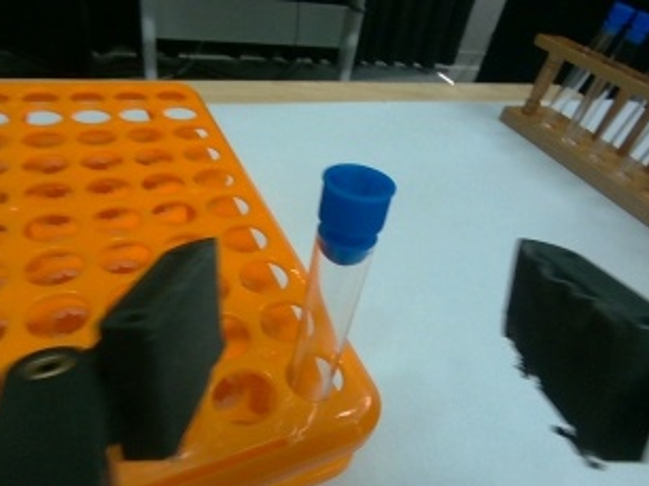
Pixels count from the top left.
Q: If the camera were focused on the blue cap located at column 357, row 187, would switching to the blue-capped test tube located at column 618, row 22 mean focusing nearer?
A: no
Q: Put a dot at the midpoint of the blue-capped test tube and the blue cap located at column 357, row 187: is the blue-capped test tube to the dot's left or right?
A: right
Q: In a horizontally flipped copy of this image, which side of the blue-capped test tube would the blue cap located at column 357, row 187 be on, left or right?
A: right
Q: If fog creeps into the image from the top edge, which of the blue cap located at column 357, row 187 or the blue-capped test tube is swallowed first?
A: the blue-capped test tube
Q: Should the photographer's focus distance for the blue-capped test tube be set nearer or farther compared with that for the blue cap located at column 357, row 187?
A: farther
